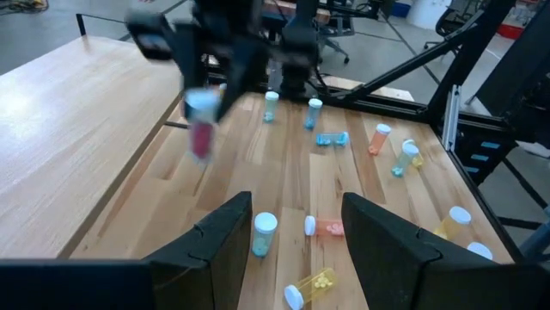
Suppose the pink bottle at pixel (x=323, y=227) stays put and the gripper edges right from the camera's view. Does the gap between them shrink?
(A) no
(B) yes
(B)
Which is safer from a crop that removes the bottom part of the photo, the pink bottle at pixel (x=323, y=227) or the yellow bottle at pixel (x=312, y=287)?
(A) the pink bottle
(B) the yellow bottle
(A)
